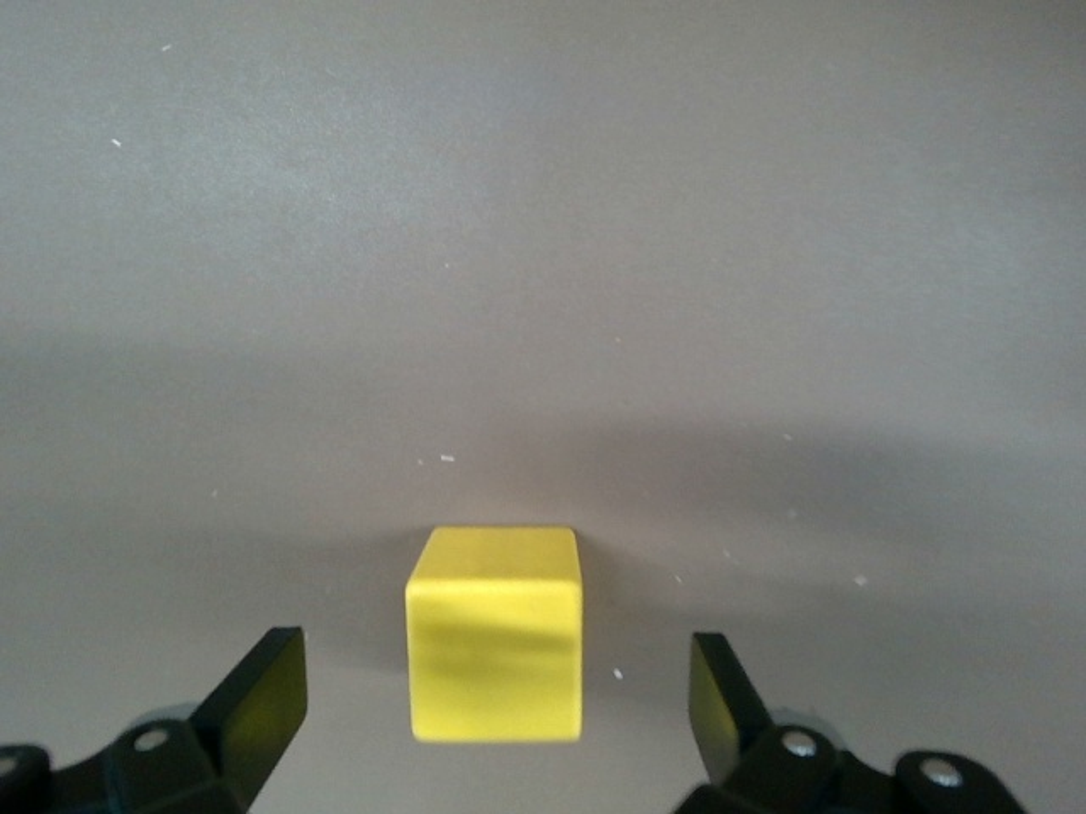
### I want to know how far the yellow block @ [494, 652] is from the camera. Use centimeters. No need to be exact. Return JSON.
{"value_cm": 19}

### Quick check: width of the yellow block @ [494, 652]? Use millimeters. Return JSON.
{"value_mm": 50}

